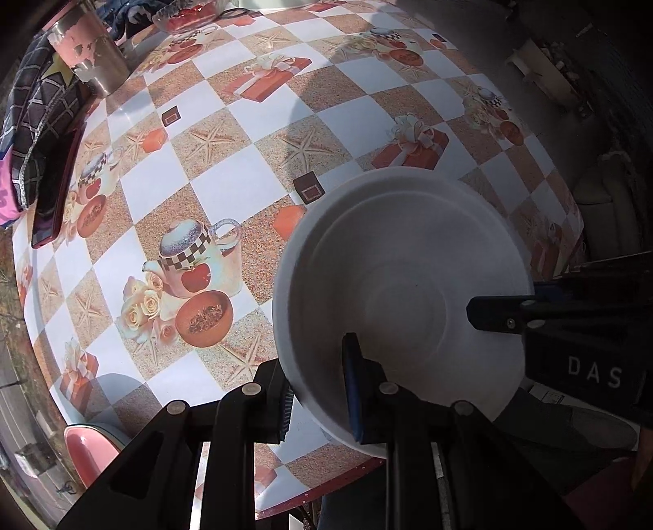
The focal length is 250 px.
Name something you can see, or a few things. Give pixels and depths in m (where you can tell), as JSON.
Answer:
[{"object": "white bowl", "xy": [404, 285], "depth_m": 0.136}, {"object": "pink dish", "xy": [88, 448]}, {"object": "dark red tray", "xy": [57, 192]}, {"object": "metal cup", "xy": [88, 53]}, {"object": "table", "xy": [228, 192], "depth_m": 0.191}, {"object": "dark checked cloth", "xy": [40, 118]}]

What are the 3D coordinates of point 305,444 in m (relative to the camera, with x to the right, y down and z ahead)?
(-0.013, 0.143, 0.180)

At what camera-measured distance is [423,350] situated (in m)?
0.13

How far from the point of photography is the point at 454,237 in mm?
121

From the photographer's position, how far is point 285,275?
0.308ft

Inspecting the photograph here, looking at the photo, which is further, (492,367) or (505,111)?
(505,111)

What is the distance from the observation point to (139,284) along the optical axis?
0.18 meters

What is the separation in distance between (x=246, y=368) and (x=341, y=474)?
0.13m

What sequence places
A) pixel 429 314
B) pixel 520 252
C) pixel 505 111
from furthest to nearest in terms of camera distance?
pixel 505 111
pixel 429 314
pixel 520 252

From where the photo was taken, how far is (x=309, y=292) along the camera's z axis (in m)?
0.11

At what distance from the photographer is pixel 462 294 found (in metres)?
0.13

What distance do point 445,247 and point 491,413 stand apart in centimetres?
9.7

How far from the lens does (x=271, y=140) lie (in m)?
0.20

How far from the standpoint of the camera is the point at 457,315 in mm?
131

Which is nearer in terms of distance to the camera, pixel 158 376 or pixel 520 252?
pixel 520 252

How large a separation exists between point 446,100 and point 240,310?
1.068 ft

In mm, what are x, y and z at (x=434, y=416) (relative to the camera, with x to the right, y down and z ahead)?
(36, 45, 66)

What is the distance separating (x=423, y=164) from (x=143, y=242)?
10.52 inches
